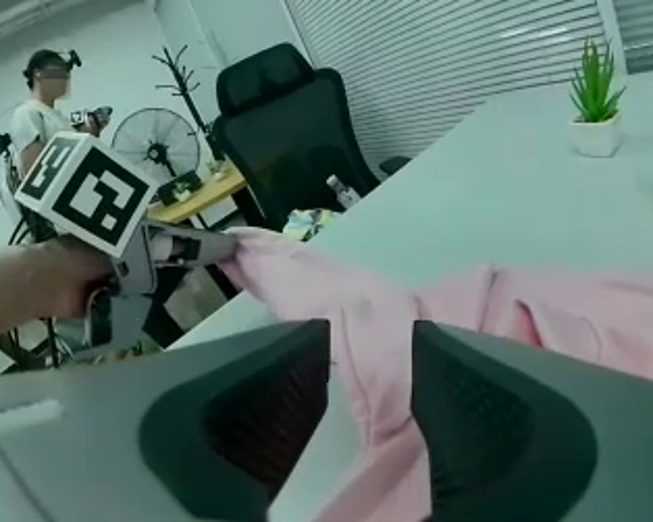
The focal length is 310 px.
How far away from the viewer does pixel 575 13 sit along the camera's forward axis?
1.290ft

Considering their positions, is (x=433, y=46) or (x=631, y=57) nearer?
(x=631, y=57)

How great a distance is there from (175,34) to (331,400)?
3149 mm

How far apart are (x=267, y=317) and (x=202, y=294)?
207.2cm

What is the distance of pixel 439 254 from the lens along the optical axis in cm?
29.6

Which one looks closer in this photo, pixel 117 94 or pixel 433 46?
pixel 433 46

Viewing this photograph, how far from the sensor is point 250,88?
3.223 feet

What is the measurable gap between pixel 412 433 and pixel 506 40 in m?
0.82

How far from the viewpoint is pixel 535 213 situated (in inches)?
10.37

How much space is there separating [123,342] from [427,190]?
38.4cm

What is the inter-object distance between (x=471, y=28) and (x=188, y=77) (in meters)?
2.33

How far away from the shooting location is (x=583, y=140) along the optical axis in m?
0.27

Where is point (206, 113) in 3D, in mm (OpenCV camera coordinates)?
(-1026, -1160, 2358)

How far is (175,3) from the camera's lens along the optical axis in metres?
1.86

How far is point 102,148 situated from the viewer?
191mm

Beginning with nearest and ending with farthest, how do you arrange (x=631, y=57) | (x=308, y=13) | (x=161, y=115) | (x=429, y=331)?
1. (x=429, y=331)
2. (x=631, y=57)
3. (x=308, y=13)
4. (x=161, y=115)

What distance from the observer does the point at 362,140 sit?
1.26 meters

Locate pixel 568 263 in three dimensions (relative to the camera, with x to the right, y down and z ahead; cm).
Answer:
(18.2, 1.1, 20.2)

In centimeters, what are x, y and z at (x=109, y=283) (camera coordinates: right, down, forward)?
(-16.2, 2.4, 22.3)

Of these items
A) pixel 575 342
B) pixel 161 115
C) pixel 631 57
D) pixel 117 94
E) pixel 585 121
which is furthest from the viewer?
pixel 117 94

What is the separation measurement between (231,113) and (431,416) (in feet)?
3.76

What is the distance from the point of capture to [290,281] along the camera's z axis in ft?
0.98

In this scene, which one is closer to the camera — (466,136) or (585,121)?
(585,121)
